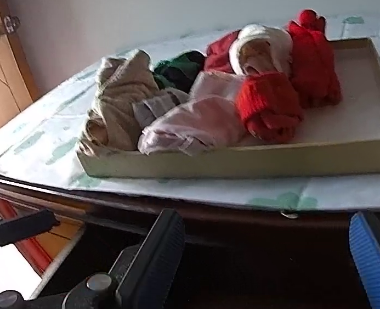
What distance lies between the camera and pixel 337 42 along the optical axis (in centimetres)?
42.7

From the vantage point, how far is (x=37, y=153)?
1.585ft

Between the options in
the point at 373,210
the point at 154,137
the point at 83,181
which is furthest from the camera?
the point at 83,181

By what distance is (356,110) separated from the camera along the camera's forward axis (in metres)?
0.310

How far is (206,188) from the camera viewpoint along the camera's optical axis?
28.5 cm

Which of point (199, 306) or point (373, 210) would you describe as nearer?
point (373, 210)

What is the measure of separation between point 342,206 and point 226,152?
10.2 centimetres

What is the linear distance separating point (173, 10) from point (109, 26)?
239 mm

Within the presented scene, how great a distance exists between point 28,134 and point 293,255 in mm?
511

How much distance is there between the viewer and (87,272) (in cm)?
41.5

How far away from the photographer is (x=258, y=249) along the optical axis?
0.868 ft

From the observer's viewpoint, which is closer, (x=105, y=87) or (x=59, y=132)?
(x=105, y=87)

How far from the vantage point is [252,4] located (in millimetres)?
721

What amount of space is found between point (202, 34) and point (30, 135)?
0.471 m

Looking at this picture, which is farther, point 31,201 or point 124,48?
point 124,48

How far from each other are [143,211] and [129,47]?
2.525 ft

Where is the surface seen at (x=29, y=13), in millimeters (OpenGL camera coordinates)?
(-625, 492, -1089)

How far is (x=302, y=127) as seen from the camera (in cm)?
31.7

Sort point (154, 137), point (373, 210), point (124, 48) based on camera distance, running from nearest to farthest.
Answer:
point (373, 210) → point (154, 137) → point (124, 48)

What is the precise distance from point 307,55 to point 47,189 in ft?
1.110

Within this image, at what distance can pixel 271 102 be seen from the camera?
0.286 m

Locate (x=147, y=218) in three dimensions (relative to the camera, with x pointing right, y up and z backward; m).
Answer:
(-0.040, -0.058, -0.306)

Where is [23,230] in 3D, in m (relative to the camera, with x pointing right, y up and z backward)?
(-0.132, -0.059, -0.238)
